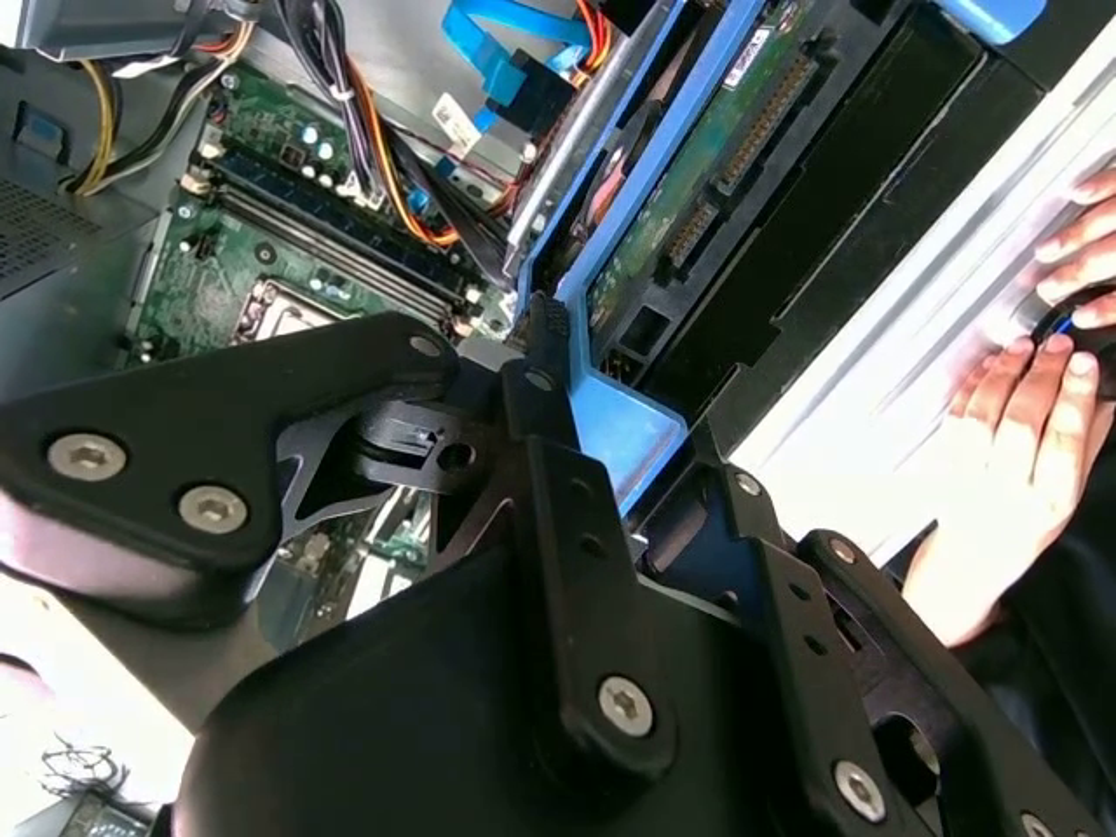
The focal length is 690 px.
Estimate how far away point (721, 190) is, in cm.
14.1
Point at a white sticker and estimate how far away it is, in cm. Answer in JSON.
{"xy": [450, 114], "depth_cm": 30.0}
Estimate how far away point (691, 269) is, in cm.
14.7
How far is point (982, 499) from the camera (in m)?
0.43
